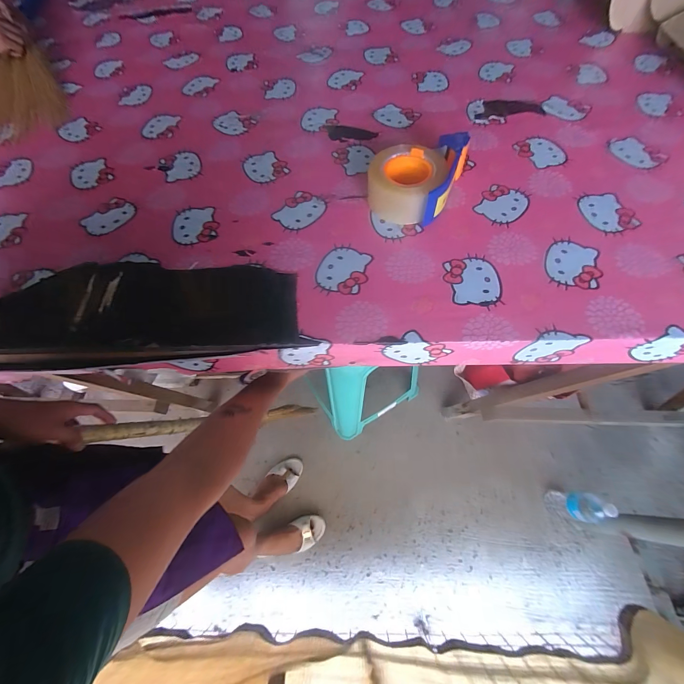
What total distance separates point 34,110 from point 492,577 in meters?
1.775

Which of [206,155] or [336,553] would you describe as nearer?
[206,155]

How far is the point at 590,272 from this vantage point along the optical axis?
42.3 centimetres

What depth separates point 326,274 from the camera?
0.437 m

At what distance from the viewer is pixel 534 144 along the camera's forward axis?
21.66 inches

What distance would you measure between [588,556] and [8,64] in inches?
84.54

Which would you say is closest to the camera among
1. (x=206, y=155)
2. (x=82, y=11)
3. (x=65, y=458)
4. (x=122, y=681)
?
(x=65, y=458)

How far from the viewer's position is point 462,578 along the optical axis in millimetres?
1000

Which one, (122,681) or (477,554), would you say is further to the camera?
(477,554)

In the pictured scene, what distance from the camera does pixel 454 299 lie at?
0.412 metres

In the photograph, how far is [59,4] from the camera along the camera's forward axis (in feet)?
2.983

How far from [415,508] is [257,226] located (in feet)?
3.443

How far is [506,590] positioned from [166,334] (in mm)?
1255

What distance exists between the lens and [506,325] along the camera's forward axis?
1.283 feet

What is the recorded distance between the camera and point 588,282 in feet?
1.368

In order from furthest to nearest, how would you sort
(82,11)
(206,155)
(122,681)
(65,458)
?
(82,11) > (122,681) > (206,155) > (65,458)

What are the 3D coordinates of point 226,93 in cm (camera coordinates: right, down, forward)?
(-25.4, -54.6, 66.5)

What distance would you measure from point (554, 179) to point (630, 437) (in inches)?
47.73

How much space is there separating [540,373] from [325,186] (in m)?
0.775

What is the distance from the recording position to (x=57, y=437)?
434mm

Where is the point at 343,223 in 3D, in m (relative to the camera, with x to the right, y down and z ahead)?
(0.003, -0.189, 0.483)

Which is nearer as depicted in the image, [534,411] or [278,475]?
[534,411]

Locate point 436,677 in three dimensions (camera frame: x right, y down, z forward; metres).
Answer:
(0.221, 0.784, 0.708)
